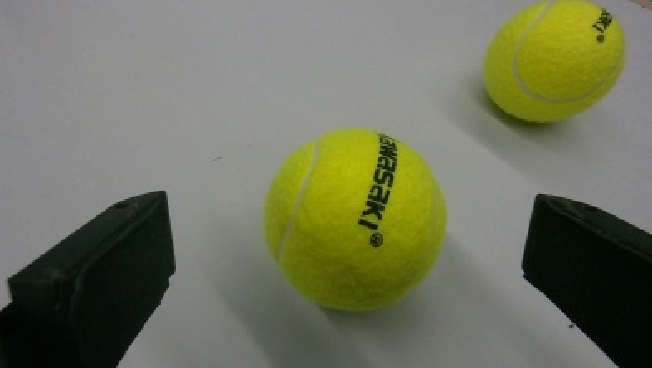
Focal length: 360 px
For point <102, 27> and point <445, 194>, which is farther from the camera? Tell me briefly. It would be point <102, 27>.
Tell me the distance from the viewpoint to point <65, 136>. No need to be exact. Tell me briefly. Roughly 186 mm from the viewpoint.
distance from point <292, 20> to point <541, 264>? No need to be exact. Tell me briefly. roughly 240 mm
Depth check: which is nearer the camera, point <375, 294> or point <292, 20>? Tell me briefly. Going with point <375, 294>.
Straight-line distance, point <375, 294> to point <125, 83>? No need to be exact. Tell me briefly. Best guess: 193 mm.
